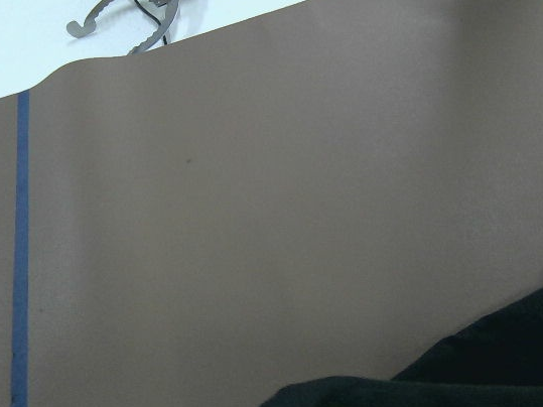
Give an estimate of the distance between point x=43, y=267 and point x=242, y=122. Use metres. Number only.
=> 0.162
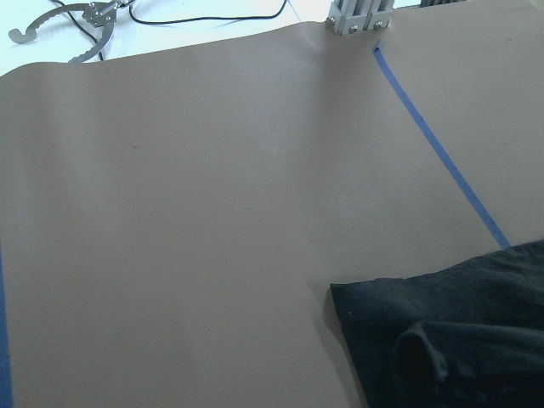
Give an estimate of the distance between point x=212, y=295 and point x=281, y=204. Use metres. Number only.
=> 0.098
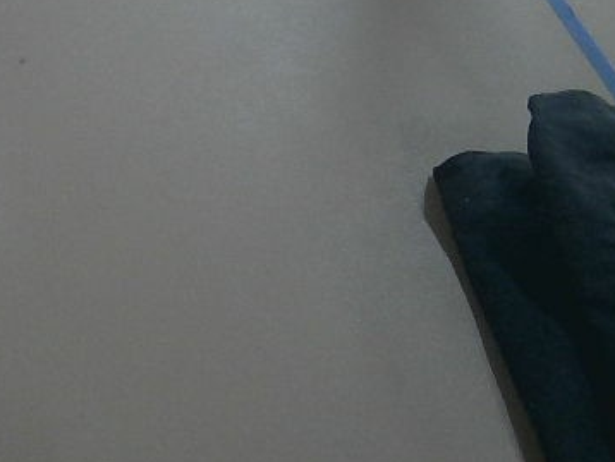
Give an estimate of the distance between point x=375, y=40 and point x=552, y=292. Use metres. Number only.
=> 0.153
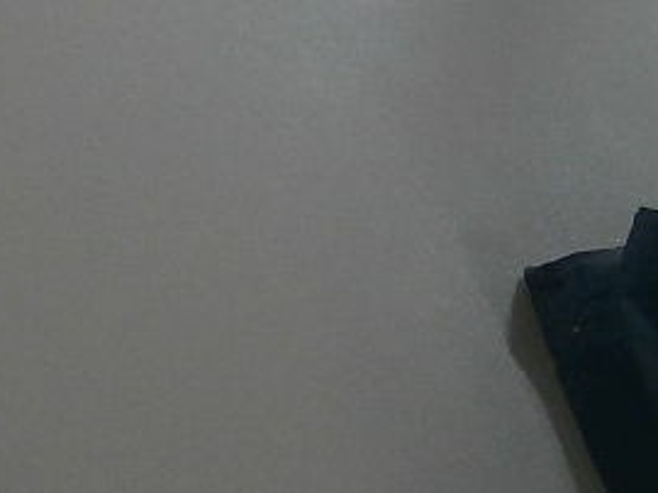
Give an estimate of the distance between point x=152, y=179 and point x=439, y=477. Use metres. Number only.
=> 0.124
